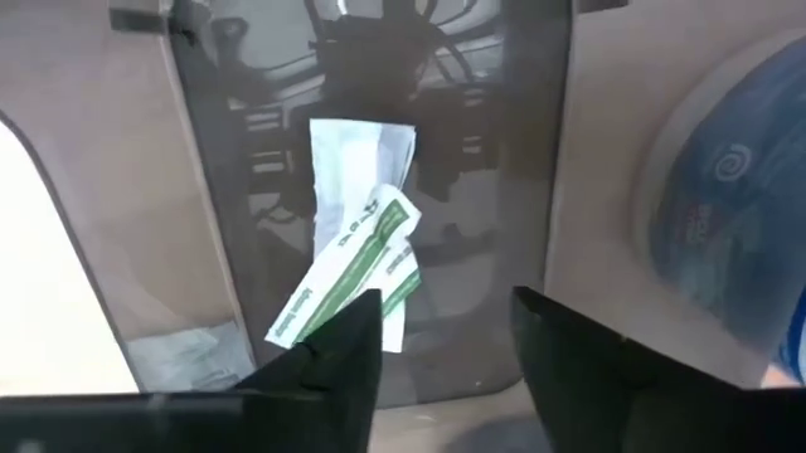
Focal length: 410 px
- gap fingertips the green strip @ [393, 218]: 3.1 centimeters
